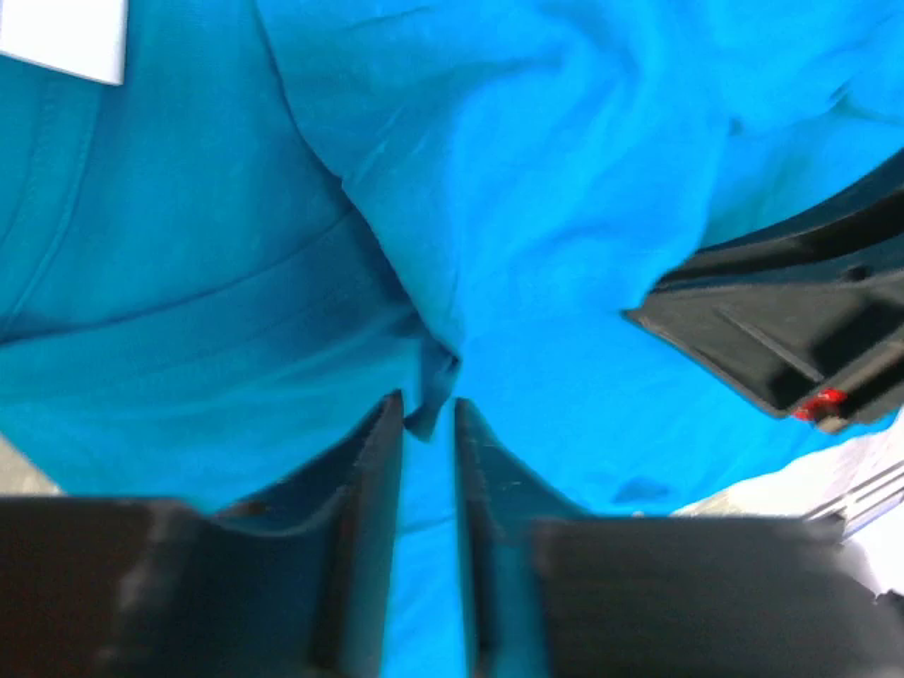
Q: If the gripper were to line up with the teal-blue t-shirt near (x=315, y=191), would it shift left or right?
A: left
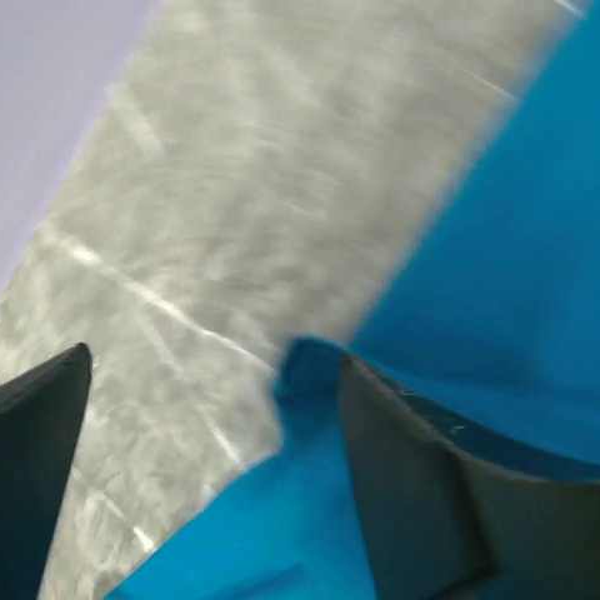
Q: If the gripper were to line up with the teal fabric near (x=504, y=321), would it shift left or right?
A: right
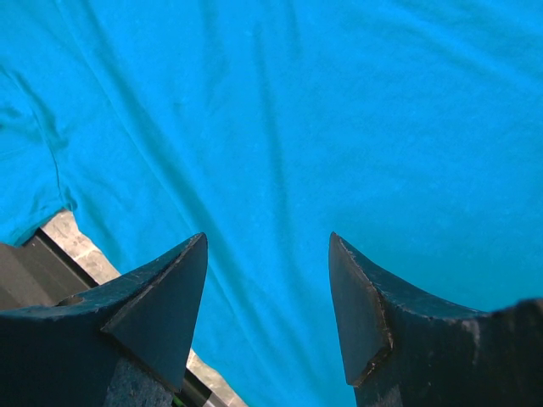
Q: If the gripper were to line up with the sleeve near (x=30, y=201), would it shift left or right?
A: left
